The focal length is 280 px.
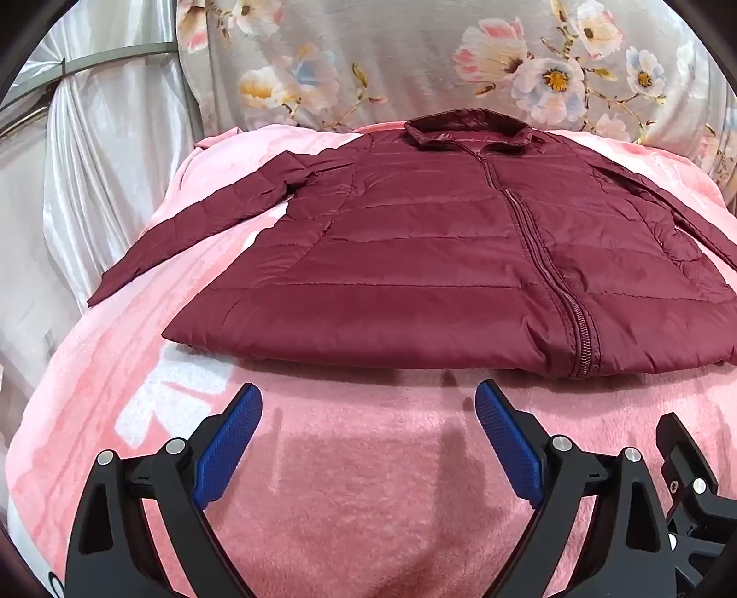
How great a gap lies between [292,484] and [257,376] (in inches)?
2.86

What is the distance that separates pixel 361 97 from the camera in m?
0.557

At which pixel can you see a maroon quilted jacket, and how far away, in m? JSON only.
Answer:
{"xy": [442, 258], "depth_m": 0.172}

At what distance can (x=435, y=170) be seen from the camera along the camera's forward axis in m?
0.330

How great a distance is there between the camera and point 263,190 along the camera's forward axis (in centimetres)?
39.2

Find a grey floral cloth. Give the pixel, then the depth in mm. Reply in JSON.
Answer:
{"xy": [415, 65], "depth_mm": 456}

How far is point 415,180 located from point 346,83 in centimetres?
45.9

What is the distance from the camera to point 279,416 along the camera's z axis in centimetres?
14.1

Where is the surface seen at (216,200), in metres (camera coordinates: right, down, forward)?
(-0.266, -0.188, 0.419)

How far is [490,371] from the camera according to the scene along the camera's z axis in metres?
0.139

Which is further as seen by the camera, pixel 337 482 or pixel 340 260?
pixel 340 260

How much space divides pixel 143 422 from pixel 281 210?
0.289m

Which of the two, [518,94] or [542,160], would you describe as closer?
[542,160]

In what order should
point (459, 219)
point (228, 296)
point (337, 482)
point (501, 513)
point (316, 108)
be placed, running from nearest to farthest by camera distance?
point (501, 513) → point (337, 482) → point (228, 296) → point (459, 219) → point (316, 108)

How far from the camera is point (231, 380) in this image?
16.1 centimetres

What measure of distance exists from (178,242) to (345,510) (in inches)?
15.91

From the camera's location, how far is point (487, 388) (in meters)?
0.102

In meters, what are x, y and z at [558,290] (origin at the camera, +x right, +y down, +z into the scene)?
(0.103, -0.010, 0.131)

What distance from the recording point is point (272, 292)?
17.2 cm

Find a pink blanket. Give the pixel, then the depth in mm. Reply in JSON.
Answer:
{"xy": [369, 460], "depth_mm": 118}
